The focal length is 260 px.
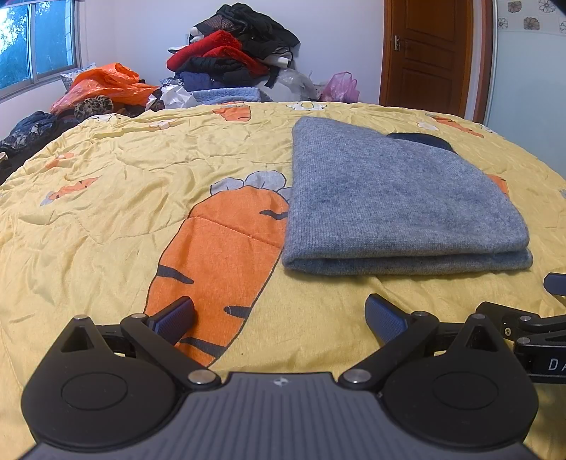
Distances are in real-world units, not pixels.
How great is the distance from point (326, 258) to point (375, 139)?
0.14 metres

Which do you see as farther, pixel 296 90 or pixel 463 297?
pixel 296 90

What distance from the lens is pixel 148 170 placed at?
0.983 feet

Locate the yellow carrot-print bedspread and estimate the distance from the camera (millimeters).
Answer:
(141, 184), 267 millimeters

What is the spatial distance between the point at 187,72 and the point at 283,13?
3.496ft

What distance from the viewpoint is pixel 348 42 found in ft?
5.83

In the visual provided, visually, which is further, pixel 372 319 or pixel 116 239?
pixel 116 239

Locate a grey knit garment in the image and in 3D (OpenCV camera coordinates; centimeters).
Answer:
[396,197], at (8.7, -2.8, 18.3)

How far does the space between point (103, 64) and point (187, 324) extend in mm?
2952

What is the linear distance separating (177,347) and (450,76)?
2.74m

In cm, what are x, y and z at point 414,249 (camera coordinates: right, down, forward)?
(8.5, 0.9, 15.3)

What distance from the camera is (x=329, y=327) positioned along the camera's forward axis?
0.445ft

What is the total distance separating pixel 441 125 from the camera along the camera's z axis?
536 millimetres

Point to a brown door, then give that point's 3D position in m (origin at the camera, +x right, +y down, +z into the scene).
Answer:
(428, 53), at (1.306, -1.599, 1.637)

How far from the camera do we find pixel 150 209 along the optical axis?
230 mm

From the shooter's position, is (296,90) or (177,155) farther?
(296,90)

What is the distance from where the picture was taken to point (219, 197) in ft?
0.80

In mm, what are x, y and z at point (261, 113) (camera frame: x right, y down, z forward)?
(-40, -266, 535)

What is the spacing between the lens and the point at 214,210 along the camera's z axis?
0.740 ft

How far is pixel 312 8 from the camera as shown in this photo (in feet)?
5.32
